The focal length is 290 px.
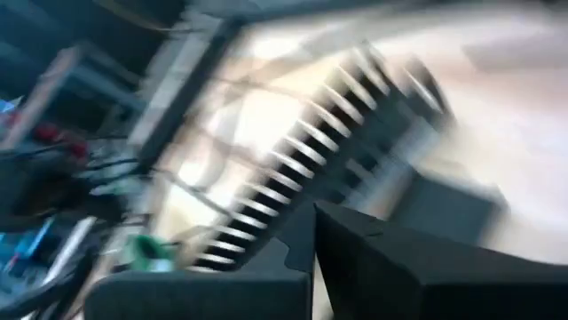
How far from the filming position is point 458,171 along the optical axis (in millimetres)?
166

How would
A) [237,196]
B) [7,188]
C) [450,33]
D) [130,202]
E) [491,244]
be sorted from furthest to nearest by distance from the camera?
[130,202] → [7,188] → [237,196] → [450,33] → [491,244]

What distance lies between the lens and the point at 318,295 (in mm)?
189

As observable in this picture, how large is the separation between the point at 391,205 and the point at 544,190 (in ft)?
0.244

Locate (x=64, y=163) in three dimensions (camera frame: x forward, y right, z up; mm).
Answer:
(402, -313, -2)

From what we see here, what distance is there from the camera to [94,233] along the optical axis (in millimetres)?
451

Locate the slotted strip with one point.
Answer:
[302,169]

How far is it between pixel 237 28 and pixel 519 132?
0.427 m

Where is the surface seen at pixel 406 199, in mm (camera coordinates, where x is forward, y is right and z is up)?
(178, 76, -23)

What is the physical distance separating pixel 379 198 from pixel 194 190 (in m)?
0.238

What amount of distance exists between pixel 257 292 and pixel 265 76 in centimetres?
34.7

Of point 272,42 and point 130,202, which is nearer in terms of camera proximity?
point 272,42

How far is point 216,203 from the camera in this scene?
1.028ft

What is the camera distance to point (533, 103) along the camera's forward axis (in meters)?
0.155

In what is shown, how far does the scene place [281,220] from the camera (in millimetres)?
196

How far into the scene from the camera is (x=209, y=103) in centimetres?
43.0

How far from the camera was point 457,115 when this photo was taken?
0.181m

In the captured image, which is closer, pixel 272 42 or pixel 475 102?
pixel 475 102
